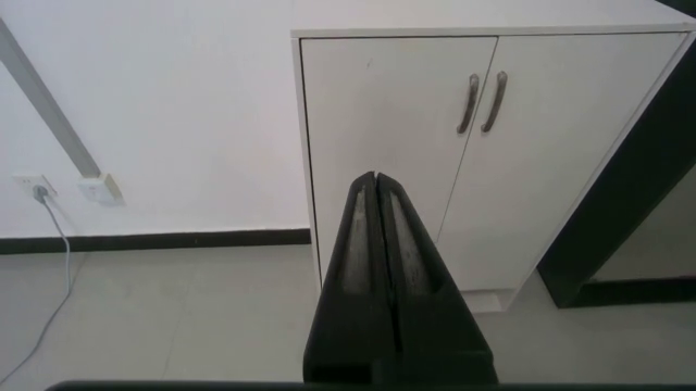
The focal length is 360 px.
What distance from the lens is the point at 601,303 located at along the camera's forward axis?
952 mm

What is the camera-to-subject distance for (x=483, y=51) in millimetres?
421

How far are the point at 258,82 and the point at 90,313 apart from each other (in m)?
0.756

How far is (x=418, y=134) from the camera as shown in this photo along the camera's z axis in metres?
0.499

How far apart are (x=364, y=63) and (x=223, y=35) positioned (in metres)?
0.363

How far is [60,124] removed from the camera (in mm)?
743

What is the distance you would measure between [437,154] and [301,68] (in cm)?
23.8

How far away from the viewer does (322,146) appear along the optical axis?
493 mm

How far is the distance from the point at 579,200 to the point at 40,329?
1.258m

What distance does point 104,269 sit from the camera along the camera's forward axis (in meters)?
1.007

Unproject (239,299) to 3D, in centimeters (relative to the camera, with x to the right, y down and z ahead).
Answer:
(-28.4, 26.8, 95.4)

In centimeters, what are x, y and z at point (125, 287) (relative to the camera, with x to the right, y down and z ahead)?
(-60.3, 24.2, 97.3)

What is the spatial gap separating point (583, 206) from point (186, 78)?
35.73 inches

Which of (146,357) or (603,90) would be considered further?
(146,357)

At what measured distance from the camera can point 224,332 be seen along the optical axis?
893 millimetres

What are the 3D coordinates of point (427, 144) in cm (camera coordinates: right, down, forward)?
(11.8, -7.8, 51.4)

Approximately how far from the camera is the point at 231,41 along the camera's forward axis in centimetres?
65.2

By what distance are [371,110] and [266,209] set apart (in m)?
0.582

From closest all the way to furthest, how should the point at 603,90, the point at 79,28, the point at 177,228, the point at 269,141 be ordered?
the point at 603,90 < the point at 79,28 < the point at 269,141 < the point at 177,228

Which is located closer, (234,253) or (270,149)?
(270,149)

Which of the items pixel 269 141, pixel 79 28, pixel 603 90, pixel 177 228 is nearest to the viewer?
pixel 603 90

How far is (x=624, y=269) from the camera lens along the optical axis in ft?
2.779

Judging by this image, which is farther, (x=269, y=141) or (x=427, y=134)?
(x=269, y=141)
